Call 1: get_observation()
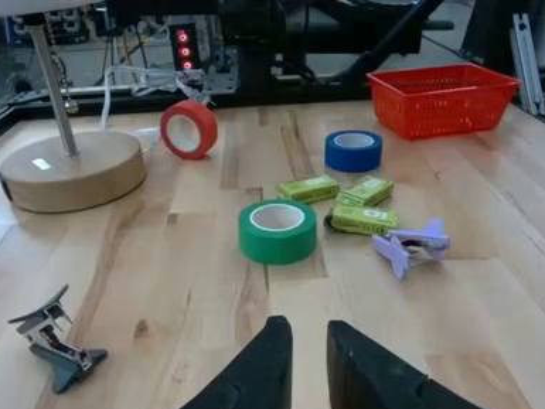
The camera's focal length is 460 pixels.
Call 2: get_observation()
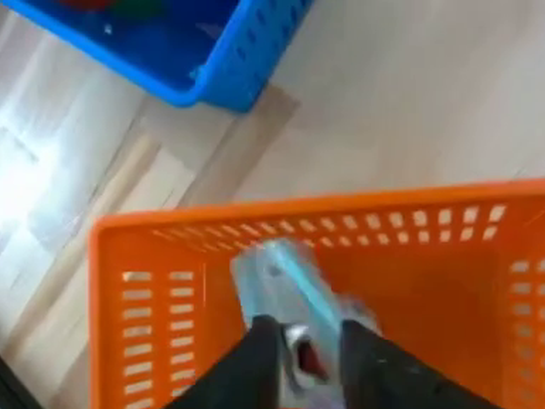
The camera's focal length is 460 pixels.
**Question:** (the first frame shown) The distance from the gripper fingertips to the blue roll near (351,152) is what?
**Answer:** Something like 44 cm.

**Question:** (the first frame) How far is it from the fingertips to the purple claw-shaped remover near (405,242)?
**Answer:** 30 cm, roughly.

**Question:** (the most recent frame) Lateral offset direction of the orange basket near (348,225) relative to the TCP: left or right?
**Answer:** Right, no doubt.

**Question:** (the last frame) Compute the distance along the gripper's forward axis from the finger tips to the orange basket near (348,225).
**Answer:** About 5 cm along the axis.

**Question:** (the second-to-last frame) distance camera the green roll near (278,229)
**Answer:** Roughly 39 cm.

